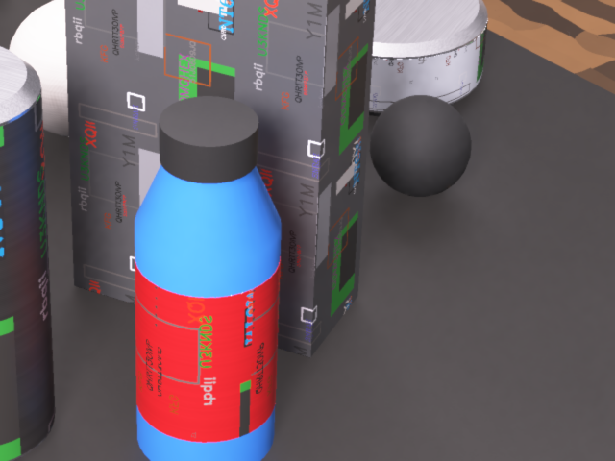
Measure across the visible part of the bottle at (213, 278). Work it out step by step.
Real span ≈ 4.5 cm
Opposite edges: (135, 278), (279, 278)
Span in pixels = 279 - 135 = 144 px
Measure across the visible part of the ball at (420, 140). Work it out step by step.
Real span ≈ 3.9 cm
Opposite edges: (420, 95), (420, 196)
Span in pixels = 196 - 95 = 101 px
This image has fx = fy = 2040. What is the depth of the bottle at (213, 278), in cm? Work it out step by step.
Depth = focal length · real span / span in pixels = 2040 · 4.5 / 144 = 63.8 cm
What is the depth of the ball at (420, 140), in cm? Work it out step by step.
Depth = focal length · real span / span in pixels = 2040 · 3.9 / 101 = 78.8 cm
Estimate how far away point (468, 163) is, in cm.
83.0
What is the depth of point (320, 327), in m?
0.717
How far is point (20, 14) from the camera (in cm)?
92.3
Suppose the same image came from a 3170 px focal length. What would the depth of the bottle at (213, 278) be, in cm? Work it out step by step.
Depth = focal length · real span / span in pixels = 3170 · 4.5 / 144 = 99.1 cm
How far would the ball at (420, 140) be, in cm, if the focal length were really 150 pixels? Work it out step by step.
Depth = focal length · real span / span in pixels = 150 · 3.9 / 101 = 5.8 cm
